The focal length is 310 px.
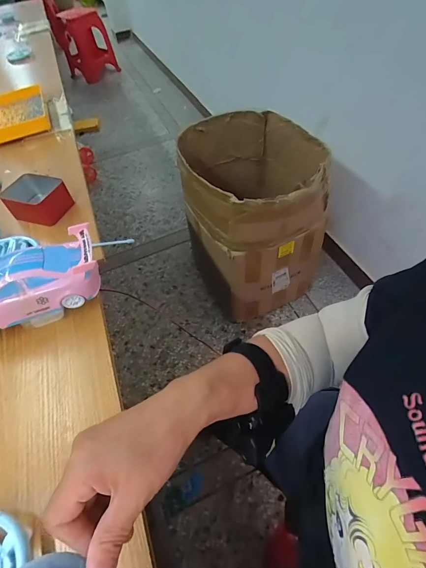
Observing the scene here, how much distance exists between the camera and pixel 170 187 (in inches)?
65.34

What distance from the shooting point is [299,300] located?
1254 mm

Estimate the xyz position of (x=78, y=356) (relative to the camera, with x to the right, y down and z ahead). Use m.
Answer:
(-0.174, 0.094, 0.406)

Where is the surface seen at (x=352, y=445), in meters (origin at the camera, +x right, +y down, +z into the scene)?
(0.095, 0.109, 0.212)

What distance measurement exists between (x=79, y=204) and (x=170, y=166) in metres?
1.241

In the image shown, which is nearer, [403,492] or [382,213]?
[403,492]

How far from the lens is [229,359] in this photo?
0.947 ft

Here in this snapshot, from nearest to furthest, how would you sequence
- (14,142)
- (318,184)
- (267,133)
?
(14,142) → (318,184) → (267,133)

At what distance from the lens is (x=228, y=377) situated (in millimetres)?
267

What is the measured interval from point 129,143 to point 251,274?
4.433ft

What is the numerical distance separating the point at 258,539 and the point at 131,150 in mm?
1821

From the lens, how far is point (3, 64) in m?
1.334

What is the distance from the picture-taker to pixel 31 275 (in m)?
0.375

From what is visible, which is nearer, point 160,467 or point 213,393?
point 160,467

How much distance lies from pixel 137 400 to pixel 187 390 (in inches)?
36.81

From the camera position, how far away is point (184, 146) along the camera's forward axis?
101.1 cm

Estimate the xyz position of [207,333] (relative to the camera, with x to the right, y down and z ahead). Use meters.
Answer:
(-0.020, 0.195, 1.229)

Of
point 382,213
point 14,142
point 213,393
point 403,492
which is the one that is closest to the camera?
point 403,492

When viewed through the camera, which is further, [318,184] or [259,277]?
[259,277]

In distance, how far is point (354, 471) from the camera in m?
0.204

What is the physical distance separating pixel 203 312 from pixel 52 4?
2288 millimetres

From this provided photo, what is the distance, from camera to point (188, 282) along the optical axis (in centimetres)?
136.3

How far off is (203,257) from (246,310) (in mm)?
299
